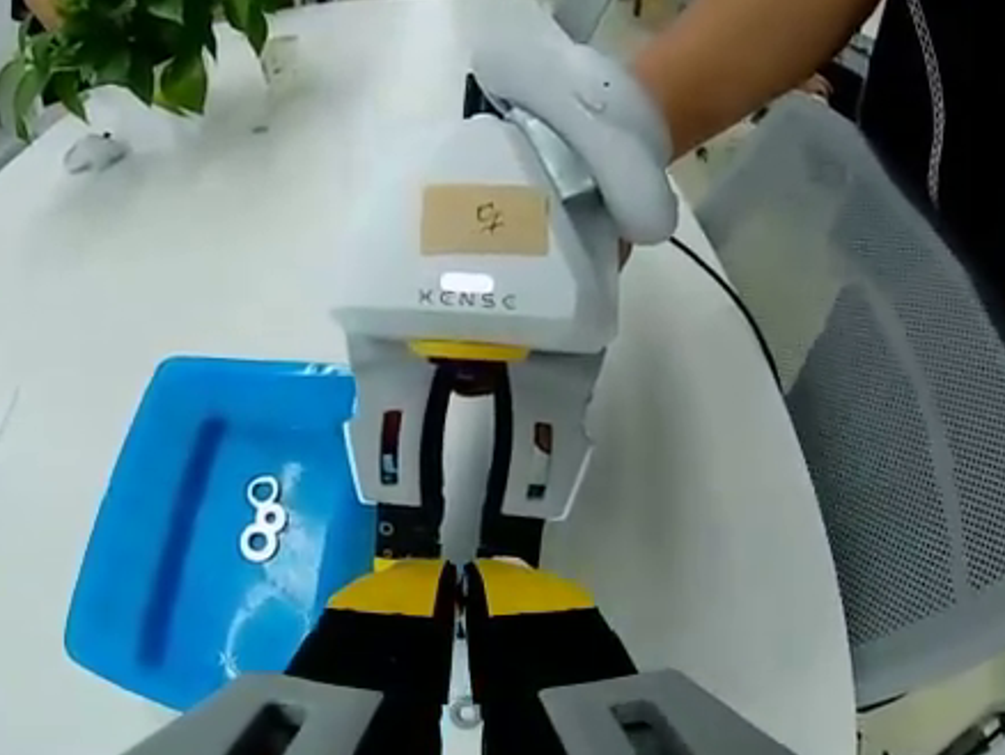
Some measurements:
Based on the photo, the length of the tan label is estimated at 0.025 meters.
The tan label at (x=471, y=219) lies at a distance from the blue container at (x=175, y=613) of about 0.231 meters.
